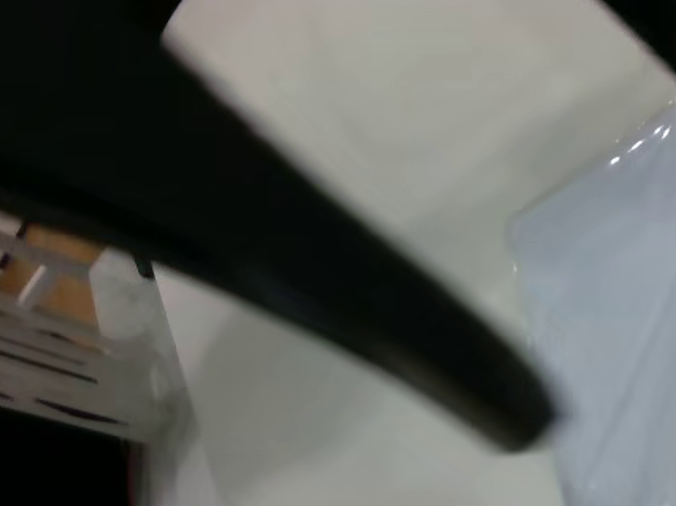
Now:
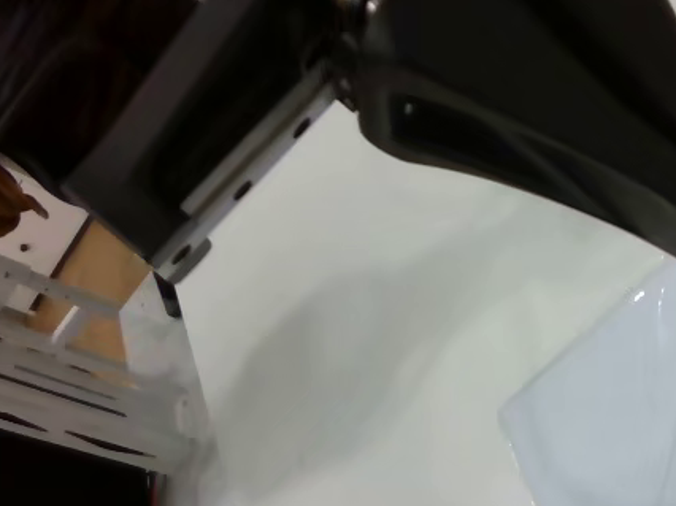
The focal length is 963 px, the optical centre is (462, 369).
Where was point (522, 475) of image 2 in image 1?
[539, 468]
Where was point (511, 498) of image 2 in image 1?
[526, 494]
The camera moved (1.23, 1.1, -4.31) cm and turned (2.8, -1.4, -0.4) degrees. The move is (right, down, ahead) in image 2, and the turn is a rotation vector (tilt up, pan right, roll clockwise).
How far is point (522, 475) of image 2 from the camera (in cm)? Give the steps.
Match in image 1: (539, 468)
Lens distortion: small
Corrected for the turn = (539, 468) rotated by (-2.8, 1.4, 0.4) degrees = (562, 517)
Parallax in y = 517 - 475 = 42 px
Pixels from centre = 517 - 369 = 148 px
Depth = (focal length * move down - pixels from centre * move ahead) / parallax = (963 * 1.1 - 148 * (-4.31)) / 42 = (1059.3 - (-637.88)) / 42 = 1697.18 / 42 = 40.4 cm
